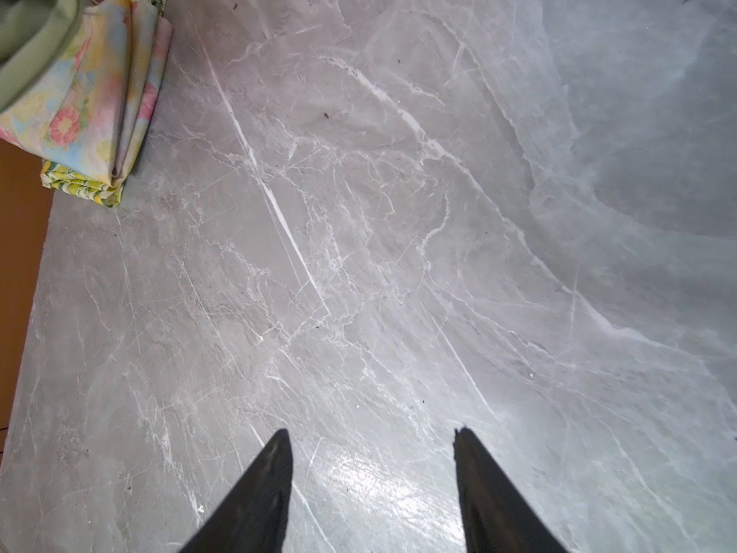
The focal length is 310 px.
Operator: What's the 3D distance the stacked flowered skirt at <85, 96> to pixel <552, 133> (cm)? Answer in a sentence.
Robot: The stacked flowered skirt at <85, 96> and pixel <552, 133> are 48.5 cm apart.
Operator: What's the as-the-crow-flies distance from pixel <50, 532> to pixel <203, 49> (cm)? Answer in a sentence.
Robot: Between pixel <50, 532> and pixel <203, 49>, the distance is 55.9 cm.
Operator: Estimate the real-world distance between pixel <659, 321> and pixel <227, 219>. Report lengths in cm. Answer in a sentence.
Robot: The vector from pixel <659, 321> to pixel <227, 219> has a length of 32.7 cm.
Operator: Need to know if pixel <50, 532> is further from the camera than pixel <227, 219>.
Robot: yes
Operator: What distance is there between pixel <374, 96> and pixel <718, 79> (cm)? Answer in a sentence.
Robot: The distance from pixel <374, 96> to pixel <718, 79> is 19.9 cm.
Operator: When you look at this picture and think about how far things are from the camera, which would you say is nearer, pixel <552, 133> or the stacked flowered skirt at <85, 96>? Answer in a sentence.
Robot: Between pixel <552, 133> and the stacked flowered skirt at <85, 96>, the one closer to the camera is pixel <552, 133>.
